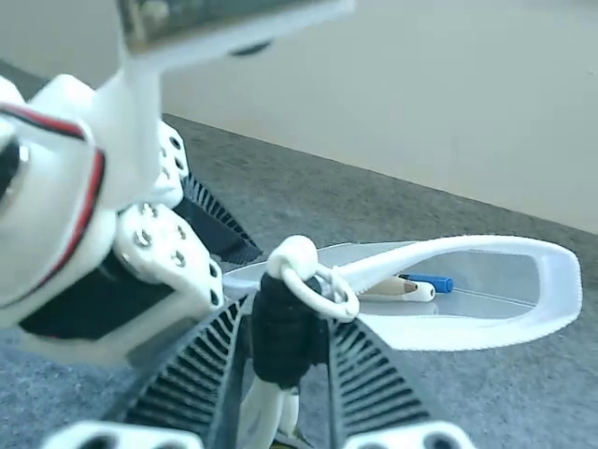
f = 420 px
> Find the distance between pixel (331, 35) and the camera. Answer in inches.
16.9
> Please tell me the depth of pixel (245, 139) as seen from the camera. Answer in inches.
20.7
> What's the depth to pixel (502, 371)? Answer in inches.
12.4
> Which is nearest the camera out of pixel (229, 106) and pixel (500, 379)?
pixel (500, 379)
